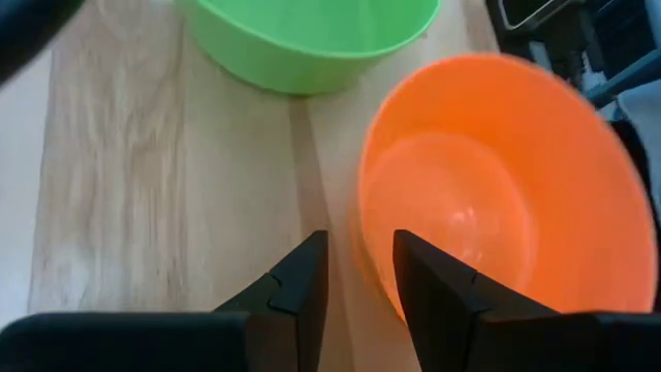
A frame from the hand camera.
Question: From where the camera stands, is the surface at (42, 280) or the red-orange bowl at pixel (485, 196) closer?
Answer: The surface at (42, 280)

Question: How far does the surface at (365, 104) lie from the point of view of this shot?
Answer: 166 mm

Question: Distance from camera to the surface at (131, 196): does it exceed 200 mm? Yes or no?
Answer: No

Question: depth from camera for the surface at (32, 264)
Answer: 107 mm

Question: Depth to the surface at (464, 210), please.
Answer: 160 mm

Question: Which one is more distant from the lens: the surface at (245, 93) or the surface at (96, 109)?
Answer: The surface at (245, 93)

Question: how far is it the red-orange bowl at pixel (485, 196) to the surface at (96, 109)
Answer: 173 mm

